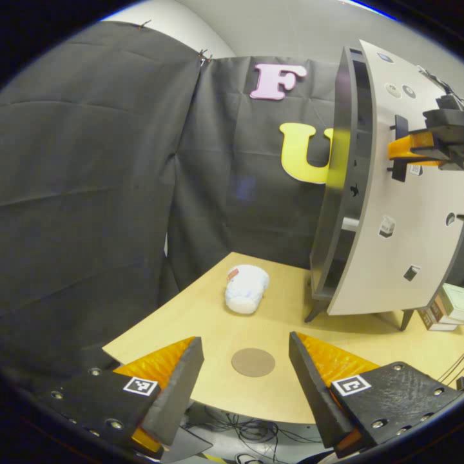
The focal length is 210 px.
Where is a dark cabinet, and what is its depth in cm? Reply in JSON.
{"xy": [343, 193], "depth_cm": 42.3}
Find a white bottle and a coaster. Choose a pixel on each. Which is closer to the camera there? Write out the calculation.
White bottle: pixel (247, 289), depth ≈ 59.0 cm
Coaster: pixel (254, 362), depth ≈ 39.4 cm
Comparison: 39.4 < 59.0
Closer: coaster
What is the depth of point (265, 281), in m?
0.66
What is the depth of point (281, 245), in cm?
98.4
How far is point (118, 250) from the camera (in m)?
0.78
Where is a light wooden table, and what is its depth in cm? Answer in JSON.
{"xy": [215, 316], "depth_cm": 55.7}
